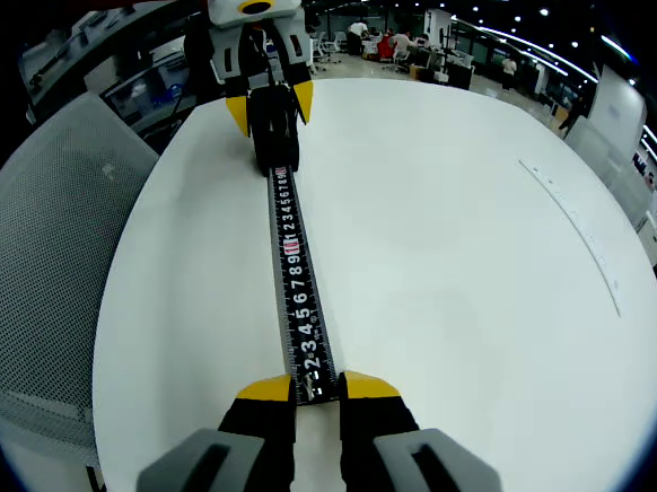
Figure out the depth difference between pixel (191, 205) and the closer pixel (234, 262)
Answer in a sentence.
The gap is 4.4cm.
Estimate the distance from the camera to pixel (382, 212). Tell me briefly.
Roughly 20.0cm from the viewpoint.
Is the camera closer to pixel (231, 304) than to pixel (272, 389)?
No
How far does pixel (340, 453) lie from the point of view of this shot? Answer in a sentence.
The camera is 9.2cm from pixel (340, 453).
